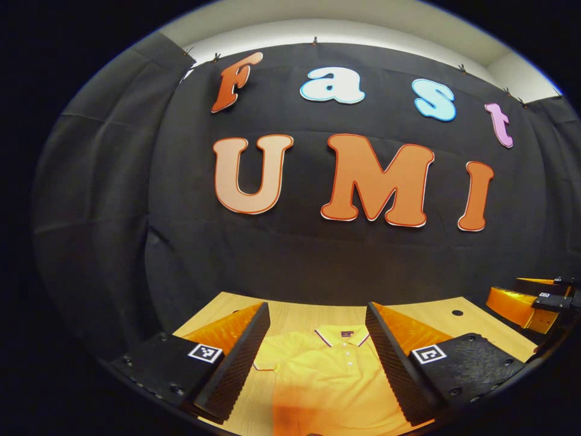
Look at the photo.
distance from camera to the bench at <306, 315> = 0.61 meters
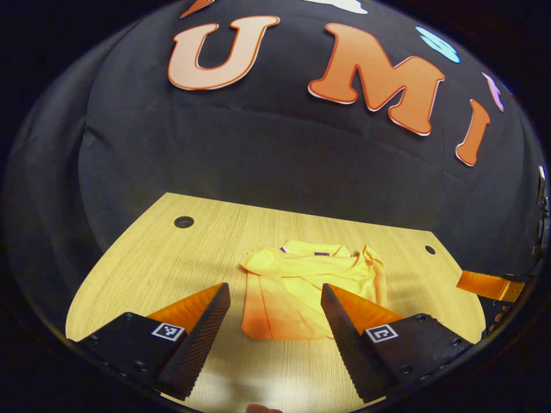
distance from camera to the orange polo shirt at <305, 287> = 0.32 meters
